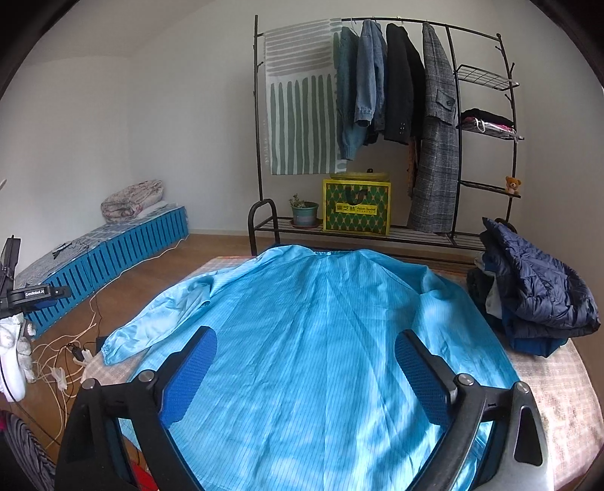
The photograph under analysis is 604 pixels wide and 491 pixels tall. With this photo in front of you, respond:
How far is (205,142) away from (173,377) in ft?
6.739

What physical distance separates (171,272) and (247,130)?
115.5 centimetres

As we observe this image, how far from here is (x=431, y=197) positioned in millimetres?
859

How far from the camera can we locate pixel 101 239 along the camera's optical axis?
132.8 cm

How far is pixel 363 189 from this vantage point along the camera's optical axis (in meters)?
1.030

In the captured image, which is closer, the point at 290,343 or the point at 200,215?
the point at 290,343

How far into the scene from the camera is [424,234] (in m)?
1.168

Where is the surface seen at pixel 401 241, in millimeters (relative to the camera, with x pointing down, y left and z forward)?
(-116, -499, 1105)

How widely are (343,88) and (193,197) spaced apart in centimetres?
169.3

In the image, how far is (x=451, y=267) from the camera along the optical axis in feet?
3.983

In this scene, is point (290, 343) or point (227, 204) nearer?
point (290, 343)

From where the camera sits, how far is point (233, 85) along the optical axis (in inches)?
53.63

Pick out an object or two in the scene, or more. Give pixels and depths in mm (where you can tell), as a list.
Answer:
- yellow box (355, 208): 1062 mm
- black clothes rack (455, 51)
- large bright blue jacket (321, 321): 457 mm

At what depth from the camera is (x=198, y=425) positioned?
0.831 ft

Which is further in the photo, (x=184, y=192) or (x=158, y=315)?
(x=184, y=192)

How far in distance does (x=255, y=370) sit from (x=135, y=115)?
288.4 cm

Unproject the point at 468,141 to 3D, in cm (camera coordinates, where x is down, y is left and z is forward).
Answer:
(-78.8, -106.4, 106.3)

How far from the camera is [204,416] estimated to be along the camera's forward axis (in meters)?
0.272
